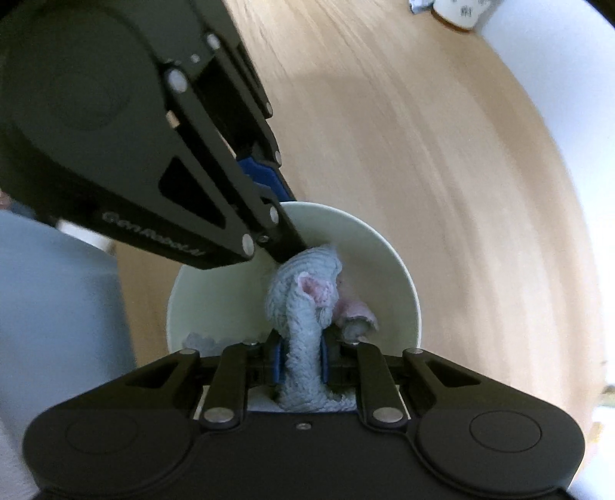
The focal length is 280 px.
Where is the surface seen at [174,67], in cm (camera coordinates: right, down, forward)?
(-3.3, -5.3, 5.7)

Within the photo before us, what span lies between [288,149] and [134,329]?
0.165 m

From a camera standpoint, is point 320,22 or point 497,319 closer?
point 497,319

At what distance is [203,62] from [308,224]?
8.3cm

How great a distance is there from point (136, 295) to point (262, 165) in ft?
0.415

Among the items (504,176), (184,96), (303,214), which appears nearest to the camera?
(184,96)

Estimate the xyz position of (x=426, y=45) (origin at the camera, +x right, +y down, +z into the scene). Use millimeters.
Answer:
(136, -236, 217)

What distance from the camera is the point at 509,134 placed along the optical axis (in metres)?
0.204

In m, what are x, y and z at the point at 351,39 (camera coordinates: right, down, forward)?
(0.050, -0.221, 0.211)

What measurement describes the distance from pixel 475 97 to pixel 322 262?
249 millimetres

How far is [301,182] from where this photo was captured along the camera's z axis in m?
0.186

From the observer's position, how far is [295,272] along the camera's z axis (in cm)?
11.8

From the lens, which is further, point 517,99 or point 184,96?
point 517,99

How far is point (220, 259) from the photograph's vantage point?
81 millimetres

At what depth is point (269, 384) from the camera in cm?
9.5

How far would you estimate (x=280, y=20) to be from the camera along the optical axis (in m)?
0.211

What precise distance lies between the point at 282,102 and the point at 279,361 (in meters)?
0.186

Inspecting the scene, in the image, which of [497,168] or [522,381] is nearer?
[522,381]

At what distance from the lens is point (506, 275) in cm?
18.2

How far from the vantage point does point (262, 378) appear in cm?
9.5

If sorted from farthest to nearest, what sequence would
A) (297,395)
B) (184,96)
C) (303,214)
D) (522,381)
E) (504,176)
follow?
(504,176)
(522,381)
(303,214)
(297,395)
(184,96)

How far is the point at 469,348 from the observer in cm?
17.3

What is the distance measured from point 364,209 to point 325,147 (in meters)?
0.053
